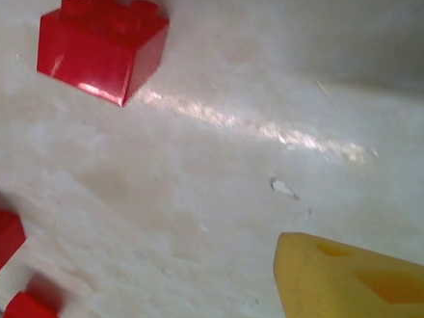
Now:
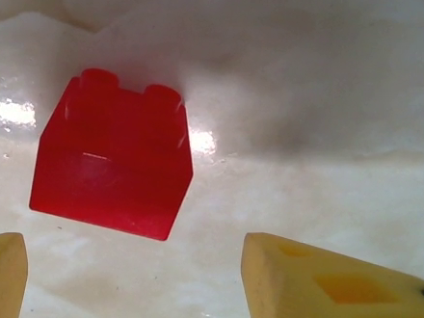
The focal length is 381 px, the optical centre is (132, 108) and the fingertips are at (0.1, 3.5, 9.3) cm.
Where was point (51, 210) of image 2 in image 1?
[48, 71]
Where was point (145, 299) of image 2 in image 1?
[147, 198]
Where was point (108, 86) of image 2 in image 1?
out of view
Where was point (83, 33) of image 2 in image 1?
out of view
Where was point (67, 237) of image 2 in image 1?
[89, 132]
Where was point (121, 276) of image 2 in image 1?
[129, 172]
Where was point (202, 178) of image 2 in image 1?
[184, 86]
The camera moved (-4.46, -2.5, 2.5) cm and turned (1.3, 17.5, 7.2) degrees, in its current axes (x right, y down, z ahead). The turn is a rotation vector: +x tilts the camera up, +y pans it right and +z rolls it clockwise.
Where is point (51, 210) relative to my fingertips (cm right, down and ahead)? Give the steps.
Same point in image 1: (48, 71)
Lens distortion: small
Without the rotation = (48, 71) rotated by (-1.3, -17.5, -7.2) degrees = (-91, 96)
Parallax in x = -91 - 51 = -142 px
Pixels from centre = -91 - 132 = -223 px
Depth = (focal length · move right - pixels from centre · move ahead) / parallax = (381 · (-4.46) - (-223) · 2.5) / (-142) = (-1699.26 - (-557.5)) / (-142) = -1141.76 / (-142) = 8.0 cm
Right of the camera = (x - centre x) · depth / focal length = (51 - 132) · 8.0 / 381 = -1.7 cm
Down from the camera = (y - centre y) · depth / focal length = (210 - 108) · 8.0 / 381 = 2.1 cm
Offset = (right, down, depth) - fingertips = (-1.7, 2.1, 8.0) - (0.1, 3.5, 9.3) = (-1.8, -1.4, -1.3) cm
Between the fingers? maybe
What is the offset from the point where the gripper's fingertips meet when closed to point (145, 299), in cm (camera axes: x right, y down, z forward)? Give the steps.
Same point in image 1: (147, 198)
Lens distortion: small
Without the rotation = (147, 198) rotated by (-1.3, -17.5, -7.2) degrees = (41, 215)
Parallax in x = 41 - 145 = -104 px
Pixels from centre = 41 - 132 = -91 px
Depth = (focal length · move right - pixels from centre · move ahead) / parallax = (381 · (-4.46) - (-91) · 2.5) / (-104) = (-1699.26 - (-227.5)) / (-104) = -1471.76 / (-104) = 14.2 cm
Right of the camera = (x - centre x) · depth / focal length = (145 - 132) · 14.2 / 381 = 0.5 cm
Down from the camera = (y - centre y) · depth / focal length = (299 - 108) · 14.2 / 381 = 7.1 cm
Offset = (right, down, depth) - fingertips = (0.5, 7.1, 14.2) - (0.1, 3.5, 9.3) = (0.4, 3.6, 4.9) cm
Between the fingers? no
